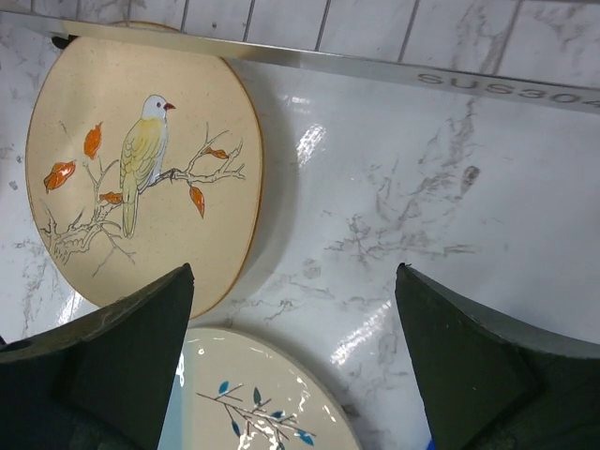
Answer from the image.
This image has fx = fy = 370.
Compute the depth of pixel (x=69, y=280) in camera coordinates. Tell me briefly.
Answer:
Pixel (x=69, y=280) has a depth from the camera of 10.8 inches.
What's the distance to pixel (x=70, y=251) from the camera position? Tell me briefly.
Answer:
The photo places pixel (x=70, y=251) at a depth of 11.0 inches.
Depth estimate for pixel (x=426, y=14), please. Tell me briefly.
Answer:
The range from the camera to pixel (x=426, y=14) is 7.7 inches.
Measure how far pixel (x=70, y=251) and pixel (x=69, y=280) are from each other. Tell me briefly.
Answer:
Pixel (x=70, y=251) and pixel (x=69, y=280) sit about 0.9 inches from each other.
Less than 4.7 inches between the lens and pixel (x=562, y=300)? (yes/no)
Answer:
No
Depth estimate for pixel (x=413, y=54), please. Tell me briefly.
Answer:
Pixel (x=413, y=54) appears at a camera distance of 7.8 inches.
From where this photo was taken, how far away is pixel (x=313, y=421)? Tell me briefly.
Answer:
The camera sees pixel (x=313, y=421) at a depth of 9.4 inches.
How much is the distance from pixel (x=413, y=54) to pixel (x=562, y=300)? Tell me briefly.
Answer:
The Euclidean distance from pixel (x=413, y=54) to pixel (x=562, y=300) measures 6.0 inches.
